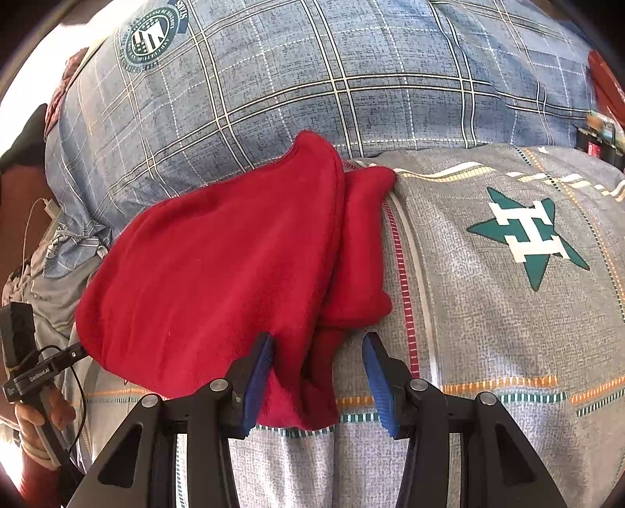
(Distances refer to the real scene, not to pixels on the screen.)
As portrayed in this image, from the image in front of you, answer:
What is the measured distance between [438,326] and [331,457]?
3.61 inches

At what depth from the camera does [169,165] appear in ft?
0.980

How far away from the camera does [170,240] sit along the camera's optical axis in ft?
0.709

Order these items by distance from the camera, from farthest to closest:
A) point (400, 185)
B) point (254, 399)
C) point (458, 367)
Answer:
point (400, 185)
point (458, 367)
point (254, 399)

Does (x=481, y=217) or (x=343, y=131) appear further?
(x=343, y=131)

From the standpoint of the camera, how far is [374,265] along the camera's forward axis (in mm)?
133

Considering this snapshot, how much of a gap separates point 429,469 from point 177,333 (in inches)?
6.58

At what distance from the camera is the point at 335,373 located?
0.415 ft

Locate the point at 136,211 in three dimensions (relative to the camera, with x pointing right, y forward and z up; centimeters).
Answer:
(-34.2, 36.0, 12.7)

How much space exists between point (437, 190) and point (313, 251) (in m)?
0.132

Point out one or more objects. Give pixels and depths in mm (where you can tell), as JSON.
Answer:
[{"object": "bedspread", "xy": [508, 352], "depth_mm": 92}, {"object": "green star emblem", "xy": [523, 242]}, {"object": "garment", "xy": [352, 78], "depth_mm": 207}]

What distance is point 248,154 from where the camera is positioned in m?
0.294

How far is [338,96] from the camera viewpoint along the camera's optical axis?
22.6 centimetres

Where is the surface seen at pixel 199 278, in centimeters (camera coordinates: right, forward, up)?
(-8.6, 16.7, -0.1)

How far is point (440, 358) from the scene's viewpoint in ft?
0.361

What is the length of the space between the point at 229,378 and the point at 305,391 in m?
0.043

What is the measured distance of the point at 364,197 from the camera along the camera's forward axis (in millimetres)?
158

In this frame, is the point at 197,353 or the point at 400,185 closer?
the point at 197,353
